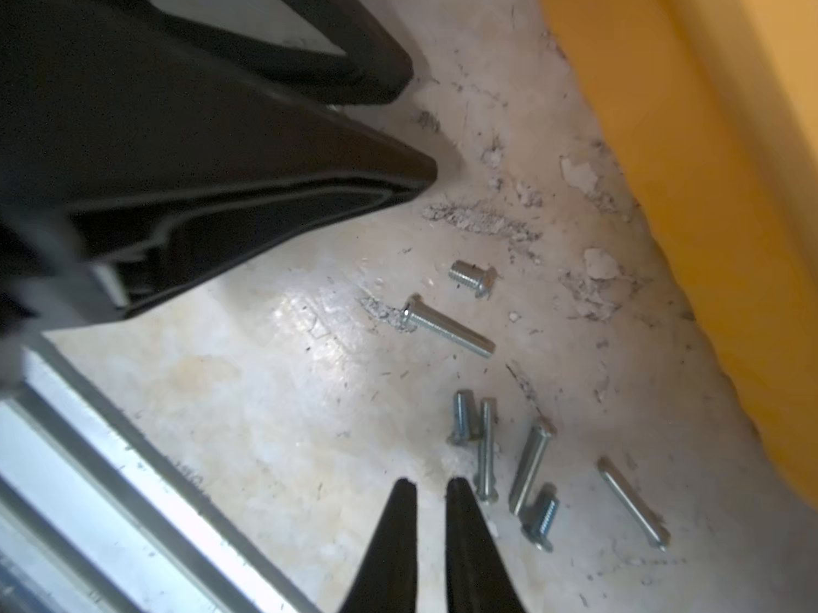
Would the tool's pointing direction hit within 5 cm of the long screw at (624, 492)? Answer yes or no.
No.
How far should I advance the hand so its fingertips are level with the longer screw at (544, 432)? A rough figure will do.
3 cm.
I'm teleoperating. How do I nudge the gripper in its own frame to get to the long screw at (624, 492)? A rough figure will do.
7 cm right, 3 cm down, 2 cm forward.
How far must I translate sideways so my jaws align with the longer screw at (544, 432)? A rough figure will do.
4 cm right.
